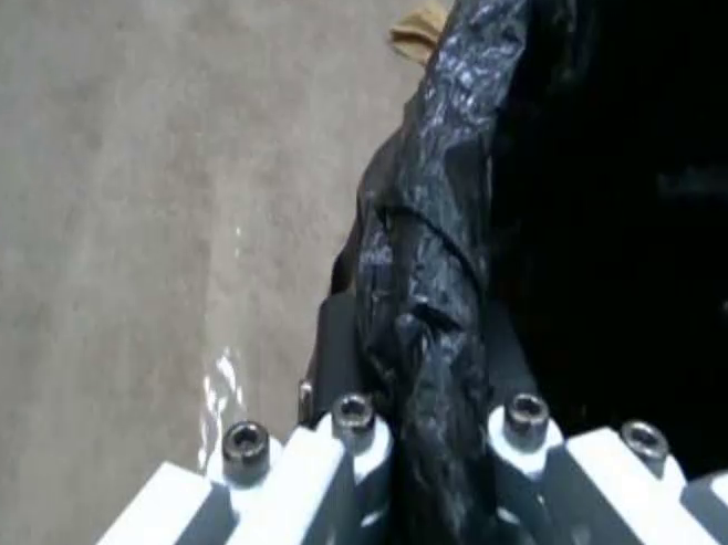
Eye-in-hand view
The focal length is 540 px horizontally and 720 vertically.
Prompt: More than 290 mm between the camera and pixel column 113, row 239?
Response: yes

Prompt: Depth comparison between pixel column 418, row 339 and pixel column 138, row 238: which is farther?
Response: pixel column 138, row 238

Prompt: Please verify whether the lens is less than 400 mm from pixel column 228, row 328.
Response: no

